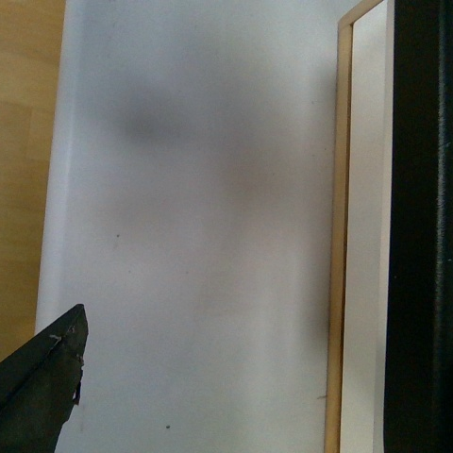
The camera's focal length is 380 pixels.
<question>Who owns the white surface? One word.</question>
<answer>Unknown</answer>
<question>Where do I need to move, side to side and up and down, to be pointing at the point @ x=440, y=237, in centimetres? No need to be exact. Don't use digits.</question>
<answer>right by four centimetres, up by three centimetres</answer>
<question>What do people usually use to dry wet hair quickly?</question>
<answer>A hair dryer</answer>
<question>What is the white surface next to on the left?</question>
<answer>The white surface is next to a yellowish-brown wooden surface.</answer>
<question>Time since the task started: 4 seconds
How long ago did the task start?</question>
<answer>The task started 4 seconds ago.</answer>
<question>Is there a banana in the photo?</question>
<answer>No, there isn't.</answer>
